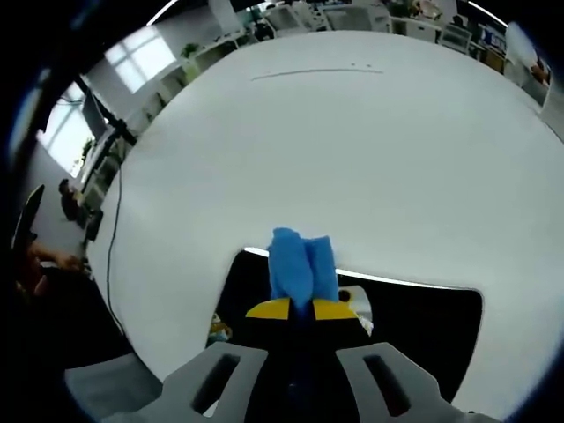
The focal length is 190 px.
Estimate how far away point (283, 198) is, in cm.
17.7
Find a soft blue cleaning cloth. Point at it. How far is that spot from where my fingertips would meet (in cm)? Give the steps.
Where the fingertips would meet: at (307, 291), depth: about 12.8 cm
Soft blue cleaning cloth: at (300, 263), depth: about 11.0 cm
Forward = object depth - fingertip depth = 11.0 - 12.8 = -1.8 cm
Right of the fingertips: about -0.6 cm
Down from the fingertips: about -2.6 cm
Total distance = sqrt(forward^2 + right^2 + down^2) = sqrt((-1.8)^2 + (-0.6)^2 + (-2.6)^2) = 3.2 cm
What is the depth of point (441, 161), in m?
0.148
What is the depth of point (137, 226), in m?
0.235
